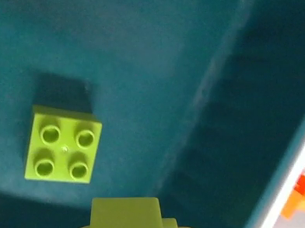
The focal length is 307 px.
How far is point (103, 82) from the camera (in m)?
0.160
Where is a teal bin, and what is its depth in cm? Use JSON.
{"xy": [295, 36], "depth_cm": 15.1}
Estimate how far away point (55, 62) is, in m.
0.149
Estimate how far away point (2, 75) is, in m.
0.141
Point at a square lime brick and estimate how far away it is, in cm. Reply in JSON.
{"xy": [63, 143], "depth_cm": 14.2}
